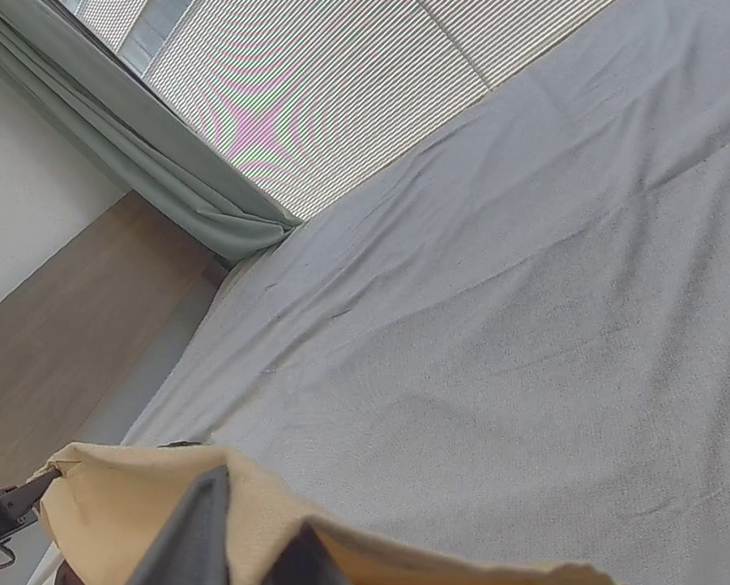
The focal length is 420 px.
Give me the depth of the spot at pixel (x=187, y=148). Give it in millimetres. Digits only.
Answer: 1189
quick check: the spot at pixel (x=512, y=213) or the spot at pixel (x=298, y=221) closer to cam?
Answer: spot at pixel (x=512, y=213)
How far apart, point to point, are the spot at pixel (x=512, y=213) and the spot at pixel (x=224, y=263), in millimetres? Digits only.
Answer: 1172
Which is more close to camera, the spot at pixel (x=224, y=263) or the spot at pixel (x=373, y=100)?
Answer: spot at pixel (x=373, y=100)
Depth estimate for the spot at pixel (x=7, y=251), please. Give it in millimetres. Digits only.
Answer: 913
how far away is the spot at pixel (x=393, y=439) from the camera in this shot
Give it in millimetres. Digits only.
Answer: 434
